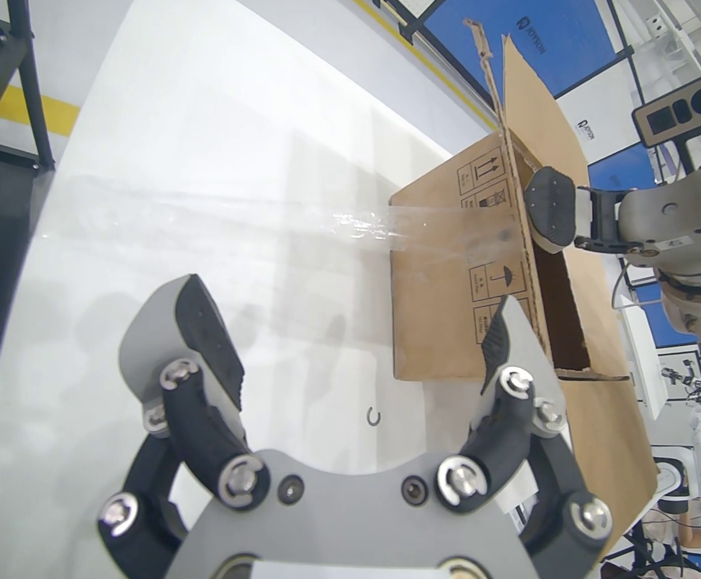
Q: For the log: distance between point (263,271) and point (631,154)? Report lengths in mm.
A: Best guess: 4718 millimetres.
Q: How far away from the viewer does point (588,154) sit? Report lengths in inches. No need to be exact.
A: Close to 128 inches.
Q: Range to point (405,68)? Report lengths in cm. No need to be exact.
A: Close to 194 centimetres.
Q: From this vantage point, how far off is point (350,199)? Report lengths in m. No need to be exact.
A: Point (350,199) sits about 0.35 metres away.
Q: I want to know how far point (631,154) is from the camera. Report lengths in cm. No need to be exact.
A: It's 316 centimetres away.
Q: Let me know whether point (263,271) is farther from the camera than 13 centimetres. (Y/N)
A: Y
